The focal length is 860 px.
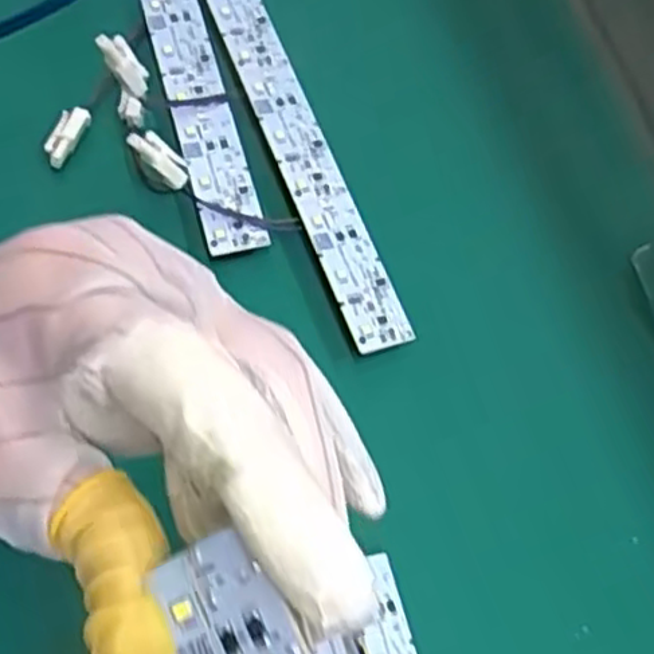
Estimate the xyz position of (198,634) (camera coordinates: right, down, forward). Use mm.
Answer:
(-23, 54, 149)

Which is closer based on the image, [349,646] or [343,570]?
[343,570]

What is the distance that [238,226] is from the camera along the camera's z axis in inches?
13.08

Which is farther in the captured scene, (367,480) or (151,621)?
(367,480)

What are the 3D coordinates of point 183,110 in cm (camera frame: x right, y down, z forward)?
(-5.8, -8.8, 34.3)

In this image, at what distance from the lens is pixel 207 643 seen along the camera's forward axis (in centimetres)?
14.8

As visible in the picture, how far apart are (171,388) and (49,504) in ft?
0.12

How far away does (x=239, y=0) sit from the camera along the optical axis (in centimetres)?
36.6

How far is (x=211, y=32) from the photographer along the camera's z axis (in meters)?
0.36

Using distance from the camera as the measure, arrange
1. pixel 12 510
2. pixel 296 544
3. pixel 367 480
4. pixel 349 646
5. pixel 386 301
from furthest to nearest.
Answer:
pixel 386 301, pixel 349 646, pixel 367 480, pixel 12 510, pixel 296 544

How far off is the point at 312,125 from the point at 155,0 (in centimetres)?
8.9

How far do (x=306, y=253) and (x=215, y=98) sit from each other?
78 mm

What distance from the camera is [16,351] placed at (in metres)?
0.16

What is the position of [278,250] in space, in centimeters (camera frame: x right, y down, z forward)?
(-1.9, -3.0, 33.5)

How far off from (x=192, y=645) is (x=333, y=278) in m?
0.19

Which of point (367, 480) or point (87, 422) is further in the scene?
point (367, 480)

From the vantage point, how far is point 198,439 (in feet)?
0.46

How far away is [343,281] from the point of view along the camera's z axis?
0.33m

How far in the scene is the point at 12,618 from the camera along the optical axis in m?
0.30

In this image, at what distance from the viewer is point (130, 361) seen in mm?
147

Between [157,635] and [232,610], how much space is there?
0.046 feet

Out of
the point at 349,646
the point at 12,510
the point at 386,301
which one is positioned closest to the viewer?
the point at 12,510
